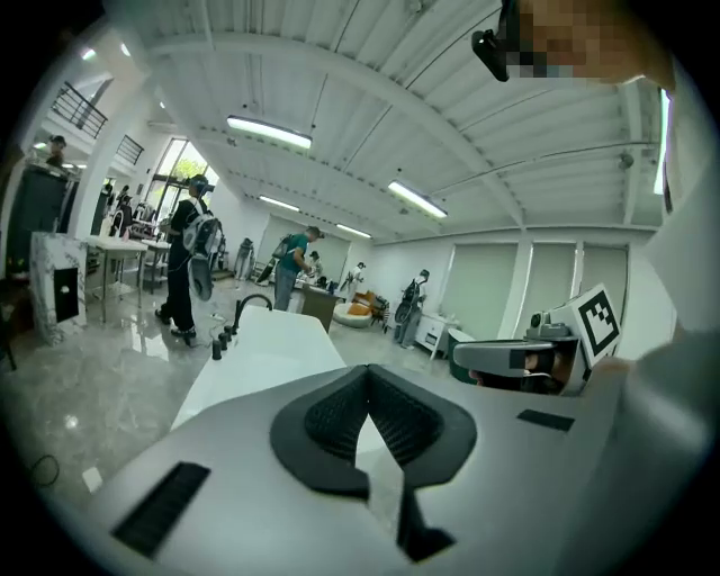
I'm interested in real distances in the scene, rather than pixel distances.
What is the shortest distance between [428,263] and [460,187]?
2283 mm

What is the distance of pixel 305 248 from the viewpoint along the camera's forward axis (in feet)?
7.62

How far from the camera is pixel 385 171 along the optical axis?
251.3cm

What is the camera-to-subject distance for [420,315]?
132.77 inches

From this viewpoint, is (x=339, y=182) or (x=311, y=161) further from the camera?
(x=339, y=182)

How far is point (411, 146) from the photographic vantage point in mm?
1819

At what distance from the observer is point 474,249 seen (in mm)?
3320

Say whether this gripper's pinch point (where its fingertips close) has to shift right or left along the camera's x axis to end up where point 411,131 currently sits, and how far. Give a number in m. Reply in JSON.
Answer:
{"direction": "right", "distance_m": 0.580}

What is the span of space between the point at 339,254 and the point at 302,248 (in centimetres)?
268.3

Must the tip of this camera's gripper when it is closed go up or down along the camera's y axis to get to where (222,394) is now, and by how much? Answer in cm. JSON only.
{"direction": "down", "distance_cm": 35.7}

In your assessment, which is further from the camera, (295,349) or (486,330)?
(486,330)

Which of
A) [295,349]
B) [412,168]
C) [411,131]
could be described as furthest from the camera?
[412,168]

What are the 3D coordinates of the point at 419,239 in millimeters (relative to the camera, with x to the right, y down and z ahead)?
(1682, -1325, 4735)

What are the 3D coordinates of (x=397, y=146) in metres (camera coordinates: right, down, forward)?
(0.486, -1.847, 1.890)

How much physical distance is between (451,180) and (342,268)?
3646mm

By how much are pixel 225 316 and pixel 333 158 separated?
310.6 cm

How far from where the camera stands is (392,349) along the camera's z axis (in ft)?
9.97

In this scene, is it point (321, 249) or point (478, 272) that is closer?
point (478, 272)

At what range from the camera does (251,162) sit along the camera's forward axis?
9.432 ft

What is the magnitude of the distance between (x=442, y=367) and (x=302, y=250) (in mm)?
3042

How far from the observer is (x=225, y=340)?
0.73 m

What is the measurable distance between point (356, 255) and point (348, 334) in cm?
261.2

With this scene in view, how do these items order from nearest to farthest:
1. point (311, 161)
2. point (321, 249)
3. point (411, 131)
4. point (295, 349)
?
point (295, 349), point (411, 131), point (311, 161), point (321, 249)

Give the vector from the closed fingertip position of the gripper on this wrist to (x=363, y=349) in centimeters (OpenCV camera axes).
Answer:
(3.4, 103.5, 262.6)

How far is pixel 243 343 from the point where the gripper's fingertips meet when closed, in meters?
1.07

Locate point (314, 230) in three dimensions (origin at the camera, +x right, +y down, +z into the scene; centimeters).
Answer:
(-71.5, -82.9, 247.7)

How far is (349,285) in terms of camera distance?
4914 mm
